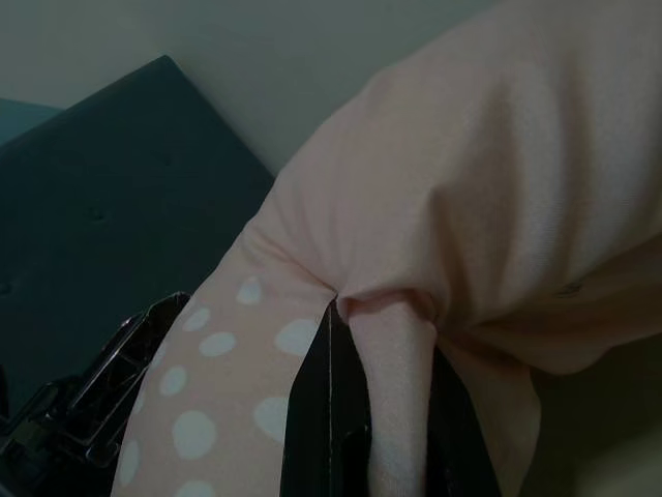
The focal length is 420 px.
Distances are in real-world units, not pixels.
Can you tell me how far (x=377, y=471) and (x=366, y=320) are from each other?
0.082 ft

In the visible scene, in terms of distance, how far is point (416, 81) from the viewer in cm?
10.9

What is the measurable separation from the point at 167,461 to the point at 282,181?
0.093 metres

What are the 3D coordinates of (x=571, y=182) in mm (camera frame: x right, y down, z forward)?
(50, -13, 86)

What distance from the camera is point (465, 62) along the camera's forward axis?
0.103 meters

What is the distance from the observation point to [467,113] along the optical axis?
0.091m

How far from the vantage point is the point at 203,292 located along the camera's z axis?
15.8cm

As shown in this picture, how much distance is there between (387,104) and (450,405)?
7.7 centimetres

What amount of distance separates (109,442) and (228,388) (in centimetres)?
10.7

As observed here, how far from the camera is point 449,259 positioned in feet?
0.280

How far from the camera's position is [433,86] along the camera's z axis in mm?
103

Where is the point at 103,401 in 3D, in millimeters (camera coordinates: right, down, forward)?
(-101, 70, 186)

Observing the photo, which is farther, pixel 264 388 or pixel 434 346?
pixel 264 388

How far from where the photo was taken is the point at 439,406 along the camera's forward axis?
69 mm

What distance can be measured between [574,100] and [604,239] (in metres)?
0.030

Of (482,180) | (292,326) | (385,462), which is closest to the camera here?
(385,462)

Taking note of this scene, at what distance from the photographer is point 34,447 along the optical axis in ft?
0.582

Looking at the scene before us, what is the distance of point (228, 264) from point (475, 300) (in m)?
0.098

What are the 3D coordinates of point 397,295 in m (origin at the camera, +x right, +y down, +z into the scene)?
(0.012, 0.010, 0.078)

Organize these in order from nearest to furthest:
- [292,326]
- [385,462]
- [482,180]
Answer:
[385,462], [482,180], [292,326]

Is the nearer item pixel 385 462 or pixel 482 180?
pixel 385 462

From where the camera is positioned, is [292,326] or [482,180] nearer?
[482,180]

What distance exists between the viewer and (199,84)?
1038 mm
